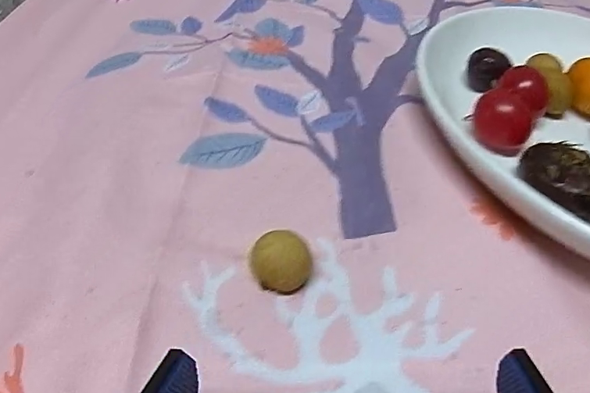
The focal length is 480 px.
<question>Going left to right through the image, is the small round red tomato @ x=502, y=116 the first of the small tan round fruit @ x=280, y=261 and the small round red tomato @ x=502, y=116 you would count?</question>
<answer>No</answer>
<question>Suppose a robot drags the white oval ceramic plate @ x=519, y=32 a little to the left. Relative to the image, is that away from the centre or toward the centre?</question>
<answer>Toward the centre</answer>
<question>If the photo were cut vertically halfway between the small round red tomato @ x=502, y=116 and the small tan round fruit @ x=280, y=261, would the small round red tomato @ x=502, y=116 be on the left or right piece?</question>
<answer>Right</answer>
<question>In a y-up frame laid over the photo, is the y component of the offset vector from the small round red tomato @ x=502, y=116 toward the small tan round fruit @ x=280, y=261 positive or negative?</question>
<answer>Negative</answer>
